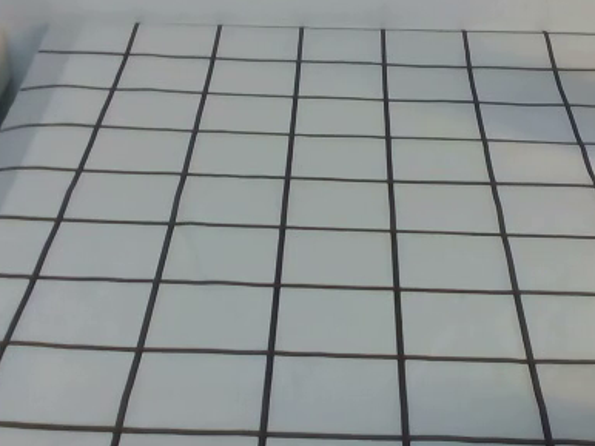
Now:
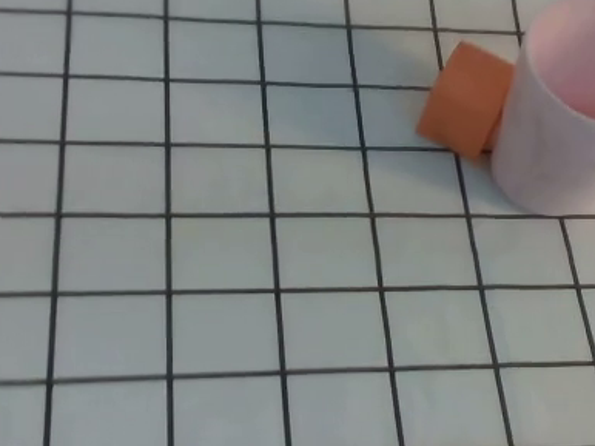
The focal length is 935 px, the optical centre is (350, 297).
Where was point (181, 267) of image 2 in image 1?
[405, 215]
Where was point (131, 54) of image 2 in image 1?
[354, 85]
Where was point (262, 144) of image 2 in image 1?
[479, 138]
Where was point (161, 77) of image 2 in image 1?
[380, 98]
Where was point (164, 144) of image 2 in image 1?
[384, 137]
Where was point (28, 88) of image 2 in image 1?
[262, 103]
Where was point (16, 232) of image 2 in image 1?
[249, 187]
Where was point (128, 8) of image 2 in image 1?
[351, 59]
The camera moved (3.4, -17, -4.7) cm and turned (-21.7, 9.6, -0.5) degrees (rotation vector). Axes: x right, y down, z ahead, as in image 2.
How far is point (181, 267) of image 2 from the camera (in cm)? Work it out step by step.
Same point in image 1: (405, 215)
Lens distortion: small
Without the rotation = (405, 215) rotated by (21.7, -9.6, 0.5) degrees = (246, -176)
Parallax in y = -176 − 267 = -443 px
Pixels from centre = -176 − 297 = -473 px
Depth = (focal length × move down − pixels from centre × move ahead) / parallax = (935 × (-17) − (-473) × (-4.7)) / (-443) = (-15895 − 2223.1) / (-443) = -18118.1 / (-443) = 40.9 cm
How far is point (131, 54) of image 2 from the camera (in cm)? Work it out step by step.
Same point in image 1: (354, 85)
Lens distortion: small
Without the rotation = (354, 85) rotated by (21.7, -9.6, 0.5) degrees = (184, -354)
Parallax in y = -354 − 54 = -408 px
Pixels from centre = -354 − 297 = -651 px
Depth = (focal length × move down − pixels from centre × move ahead) / parallax = (935 × (-17) − (-651) × (-4.7)) / (-408) = (-15895 − 3059.7) / (-408) = -18954.7 / (-408) = 46.5 cm
